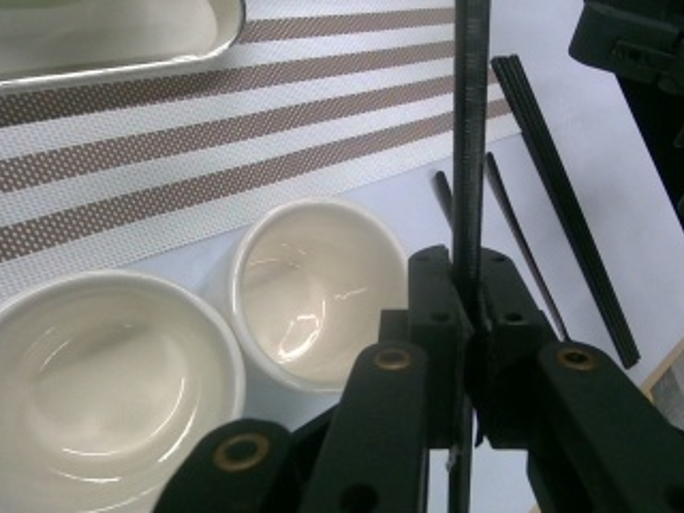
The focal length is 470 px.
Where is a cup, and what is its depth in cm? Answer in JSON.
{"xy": [315, 272], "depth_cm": 20.3}
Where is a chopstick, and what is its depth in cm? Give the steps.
Position in the image: (505, 65)
Opposite edges: (504, 59), (634, 361)
Span in pixels = √((634 − 504)² + (361 − 59)²) = 329 px
Physical span ≈ 23.4 cm
Distance from the camera = focal length × physical span / span in pixels = 470 × 23.4 / 329 = 33.4 cm
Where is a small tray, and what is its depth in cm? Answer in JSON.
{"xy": [30, 41], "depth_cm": 17.0}
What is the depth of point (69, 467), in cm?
14.8
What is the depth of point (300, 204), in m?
0.146
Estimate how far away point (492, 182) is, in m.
0.294
